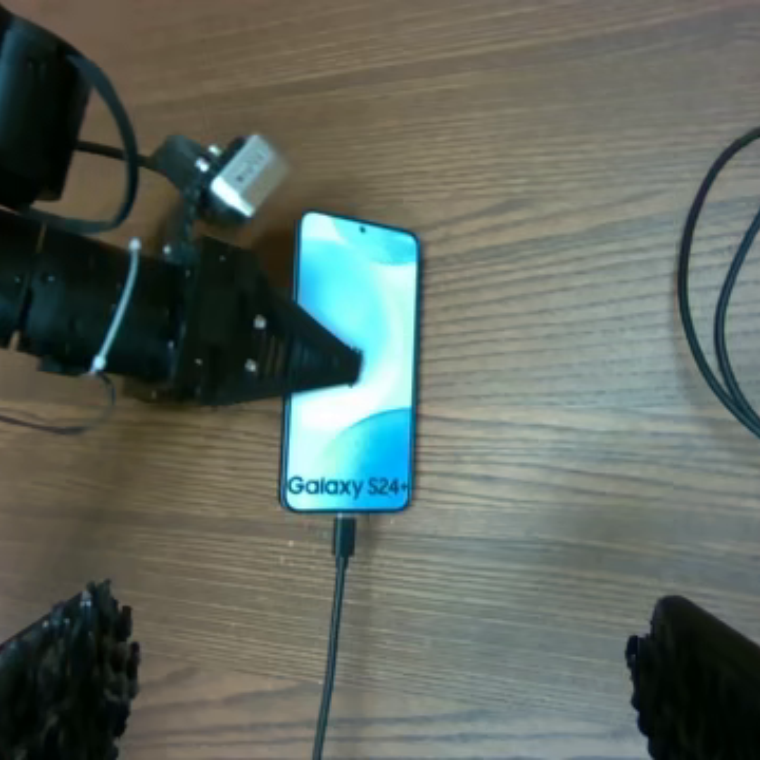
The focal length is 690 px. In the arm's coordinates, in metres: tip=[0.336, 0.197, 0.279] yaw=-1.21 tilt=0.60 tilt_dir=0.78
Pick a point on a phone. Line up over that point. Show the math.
Phone: at (357, 256)
Going straight down, the gripper lands at: (542, 502)
Gap right in the picture: about -0.099 m
Gap up in the picture: about 0.139 m
Picture right, in the arm's axes = (cos(yaw), sin(yaw)) = (cos(-1.21), sin(-1.21)) = (0.353, -0.936)
Picture up, in the arm's axes = (-sin(yaw), cos(yaw)) = (0.936, 0.353)
Move = gap right * picture right + gap up * picture up = -0.099 * (0.353, -0.936) + 0.139 * (0.936, 0.353) = (0.095, 0.142) m
New position = tip + move = (0.336, 0.197) + (0.095, 0.142) = (0.431, 0.339) m
Length of the move = sqrt(0.095^2 + 0.142^2) = 0.171 m
Lined up before the move (within 0.02 m)? 0.171 >= 0.02, so no
